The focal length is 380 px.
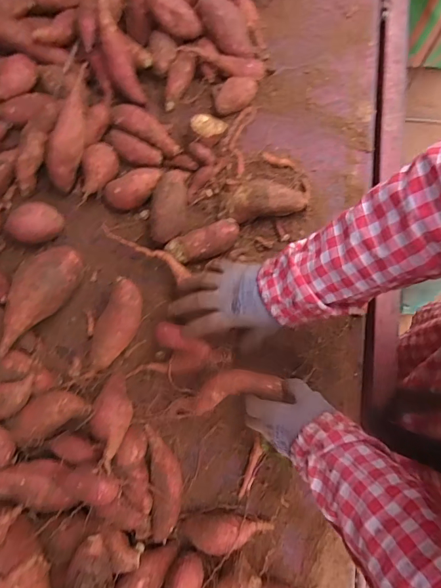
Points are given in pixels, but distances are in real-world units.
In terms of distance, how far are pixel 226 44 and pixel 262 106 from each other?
0.357ft

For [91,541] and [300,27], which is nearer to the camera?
[91,541]

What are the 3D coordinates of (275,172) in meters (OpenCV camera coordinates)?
(0.088, -0.195, 0.611)

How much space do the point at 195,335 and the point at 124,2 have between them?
0.524 metres

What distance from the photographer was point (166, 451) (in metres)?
0.527

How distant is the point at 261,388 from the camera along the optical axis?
49.2 cm

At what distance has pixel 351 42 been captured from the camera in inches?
25.91

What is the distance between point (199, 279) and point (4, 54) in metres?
0.475

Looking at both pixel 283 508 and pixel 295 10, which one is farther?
pixel 295 10

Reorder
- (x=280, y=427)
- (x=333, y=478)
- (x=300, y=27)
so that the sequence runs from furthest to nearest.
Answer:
1. (x=300, y=27)
2. (x=280, y=427)
3. (x=333, y=478)

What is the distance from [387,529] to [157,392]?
0.331 meters

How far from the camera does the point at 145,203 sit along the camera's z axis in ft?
1.949

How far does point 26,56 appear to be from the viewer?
23.24 inches

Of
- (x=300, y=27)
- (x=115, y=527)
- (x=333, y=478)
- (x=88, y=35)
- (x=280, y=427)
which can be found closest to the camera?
(x=333, y=478)

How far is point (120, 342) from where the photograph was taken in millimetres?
537

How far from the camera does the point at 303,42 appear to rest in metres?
0.647

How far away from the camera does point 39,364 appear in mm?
520

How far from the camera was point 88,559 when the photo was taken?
0.439 metres

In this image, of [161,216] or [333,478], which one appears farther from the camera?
[161,216]

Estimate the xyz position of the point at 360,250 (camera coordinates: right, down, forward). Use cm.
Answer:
(13.7, -4.3, 37.1)

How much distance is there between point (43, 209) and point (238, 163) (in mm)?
310

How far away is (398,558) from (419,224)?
0.267 meters

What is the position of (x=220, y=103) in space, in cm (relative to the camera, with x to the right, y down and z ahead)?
(0.1, -30.5, 60.7)
